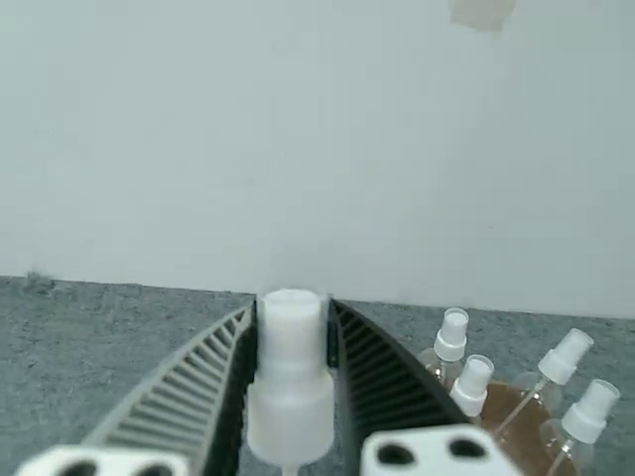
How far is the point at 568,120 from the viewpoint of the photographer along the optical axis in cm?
52.2

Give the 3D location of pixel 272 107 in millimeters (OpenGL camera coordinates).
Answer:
(-49, 150, -502)

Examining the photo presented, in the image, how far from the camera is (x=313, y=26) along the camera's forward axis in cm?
45.2

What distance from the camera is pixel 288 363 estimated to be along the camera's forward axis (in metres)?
0.125

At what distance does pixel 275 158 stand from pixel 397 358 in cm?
46.4

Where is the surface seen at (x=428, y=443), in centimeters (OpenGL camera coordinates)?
(1.8, -3.3, -7.2)

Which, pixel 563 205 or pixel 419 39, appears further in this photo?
pixel 563 205

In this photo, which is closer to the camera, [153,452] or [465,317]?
[153,452]

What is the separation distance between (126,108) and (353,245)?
0.325m

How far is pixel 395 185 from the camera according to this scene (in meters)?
0.568

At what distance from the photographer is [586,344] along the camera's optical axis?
0.378 metres

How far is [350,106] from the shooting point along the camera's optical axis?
1.659 ft

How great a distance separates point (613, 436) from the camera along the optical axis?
1.572 ft

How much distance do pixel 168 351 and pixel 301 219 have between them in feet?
0.750

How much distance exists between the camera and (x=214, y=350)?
4.01 inches

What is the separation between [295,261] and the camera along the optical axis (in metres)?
0.623

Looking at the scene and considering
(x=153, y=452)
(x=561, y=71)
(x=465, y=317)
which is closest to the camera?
(x=153, y=452)

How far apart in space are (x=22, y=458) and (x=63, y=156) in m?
0.321

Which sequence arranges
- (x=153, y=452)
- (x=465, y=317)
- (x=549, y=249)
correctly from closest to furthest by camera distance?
(x=153, y=452)
(x=465, y=317)
(x=549, y=249)

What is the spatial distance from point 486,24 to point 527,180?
20.4cm

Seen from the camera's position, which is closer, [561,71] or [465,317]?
[465,317]

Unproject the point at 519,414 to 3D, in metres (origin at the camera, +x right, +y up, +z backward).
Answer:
(0.203, -0.172, -0.448)

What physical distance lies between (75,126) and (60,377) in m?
0.269
